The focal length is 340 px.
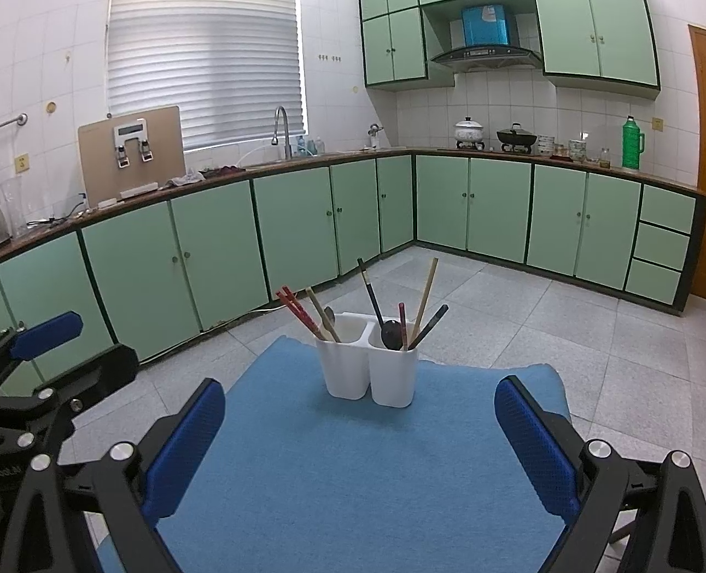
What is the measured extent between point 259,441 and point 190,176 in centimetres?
142.9

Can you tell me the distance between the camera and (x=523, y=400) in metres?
0.094

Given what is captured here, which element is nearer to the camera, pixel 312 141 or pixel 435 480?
pixel 435 480

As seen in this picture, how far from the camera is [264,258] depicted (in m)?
1.746

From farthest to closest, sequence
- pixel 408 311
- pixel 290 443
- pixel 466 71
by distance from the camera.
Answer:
pixel 466 71 → pixel 408 311 → pixel 290 443

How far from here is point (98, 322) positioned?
1.176 meters

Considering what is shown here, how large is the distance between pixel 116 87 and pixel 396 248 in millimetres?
2292

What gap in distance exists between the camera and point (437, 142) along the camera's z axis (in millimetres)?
2785

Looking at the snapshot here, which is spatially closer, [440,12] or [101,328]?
[101,328]

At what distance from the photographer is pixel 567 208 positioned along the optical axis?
1.742 meters

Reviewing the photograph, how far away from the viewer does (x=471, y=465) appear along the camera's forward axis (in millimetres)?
384

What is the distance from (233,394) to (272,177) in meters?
1.343

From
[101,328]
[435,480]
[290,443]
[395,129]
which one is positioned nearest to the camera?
[435,480]

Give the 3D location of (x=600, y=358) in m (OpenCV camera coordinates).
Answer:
(1.139, 0.335, 1.219)

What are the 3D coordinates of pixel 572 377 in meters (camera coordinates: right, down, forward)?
(0.914, 0.385, 1.152)

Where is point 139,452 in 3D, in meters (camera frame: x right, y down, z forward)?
(-0.058, 0.045, 0.069)

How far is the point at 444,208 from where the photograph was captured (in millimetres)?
2425

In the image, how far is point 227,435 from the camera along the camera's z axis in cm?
46.1

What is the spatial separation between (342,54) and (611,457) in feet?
9.846

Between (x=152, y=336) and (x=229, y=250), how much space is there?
575mm

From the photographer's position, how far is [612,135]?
1704mm

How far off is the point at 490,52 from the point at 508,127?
2.297 feet

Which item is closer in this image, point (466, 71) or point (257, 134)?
point (257, 134)
